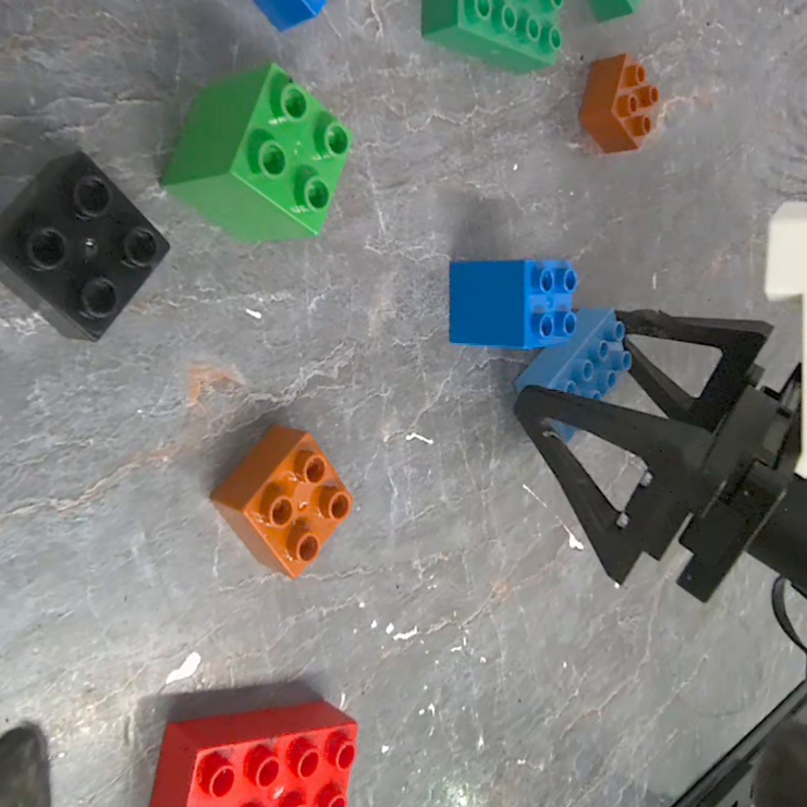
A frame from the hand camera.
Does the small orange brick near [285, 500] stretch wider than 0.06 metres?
no
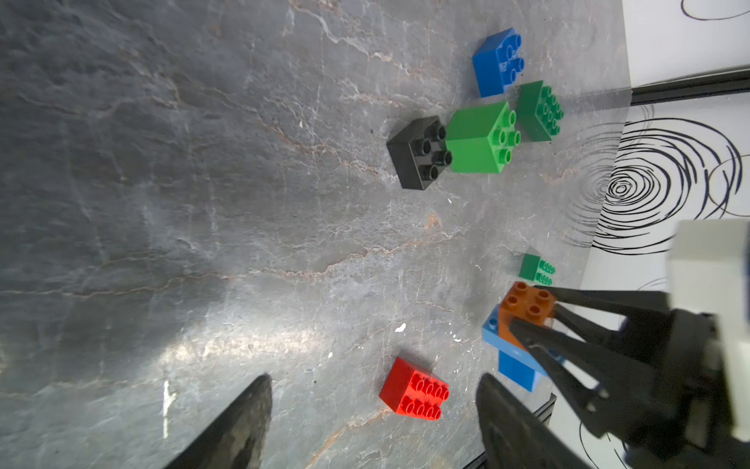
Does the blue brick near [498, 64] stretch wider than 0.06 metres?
no
